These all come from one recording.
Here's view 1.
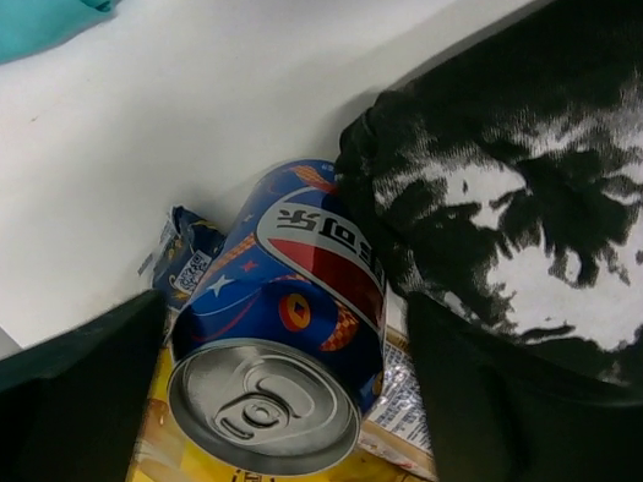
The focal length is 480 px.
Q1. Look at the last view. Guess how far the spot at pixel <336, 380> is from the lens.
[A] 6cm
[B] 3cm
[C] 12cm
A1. C

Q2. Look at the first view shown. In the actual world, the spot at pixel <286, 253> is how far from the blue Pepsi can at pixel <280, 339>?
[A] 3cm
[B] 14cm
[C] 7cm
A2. A

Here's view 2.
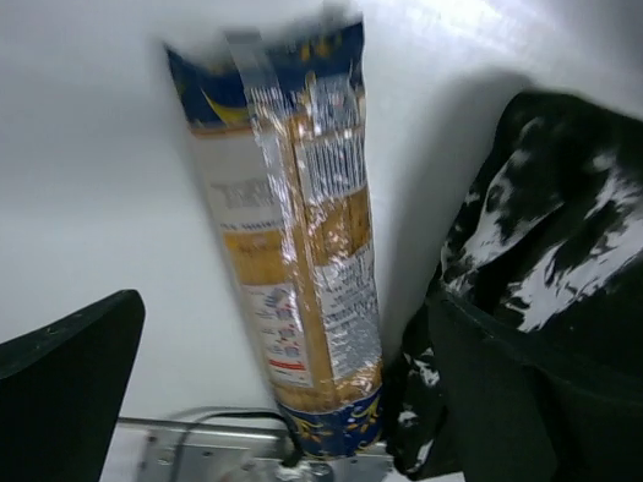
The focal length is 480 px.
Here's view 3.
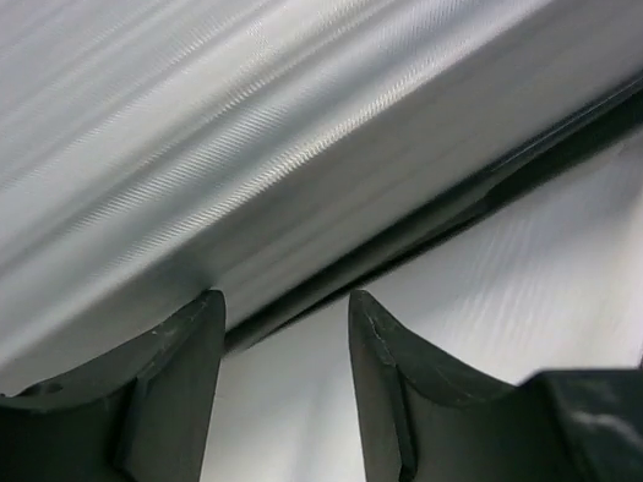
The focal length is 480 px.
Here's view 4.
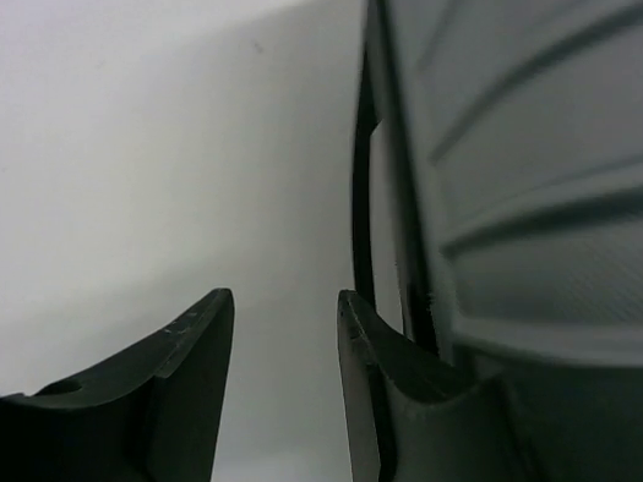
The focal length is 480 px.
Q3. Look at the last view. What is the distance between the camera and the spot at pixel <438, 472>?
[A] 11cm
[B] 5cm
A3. B

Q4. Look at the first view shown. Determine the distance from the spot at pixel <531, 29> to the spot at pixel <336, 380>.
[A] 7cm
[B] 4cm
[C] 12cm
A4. C

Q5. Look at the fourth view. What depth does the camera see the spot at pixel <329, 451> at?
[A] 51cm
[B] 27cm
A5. B

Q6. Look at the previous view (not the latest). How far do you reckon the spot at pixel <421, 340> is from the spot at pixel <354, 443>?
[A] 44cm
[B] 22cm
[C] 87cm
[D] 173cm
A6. B

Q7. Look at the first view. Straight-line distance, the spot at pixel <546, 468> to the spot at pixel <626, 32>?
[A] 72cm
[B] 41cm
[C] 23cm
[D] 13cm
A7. D

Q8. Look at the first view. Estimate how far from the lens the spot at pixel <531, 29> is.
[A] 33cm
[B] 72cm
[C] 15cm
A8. C

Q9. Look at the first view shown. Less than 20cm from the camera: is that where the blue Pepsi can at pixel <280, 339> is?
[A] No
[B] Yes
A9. B

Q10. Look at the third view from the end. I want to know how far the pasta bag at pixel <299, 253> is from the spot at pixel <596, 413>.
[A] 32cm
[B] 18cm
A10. B

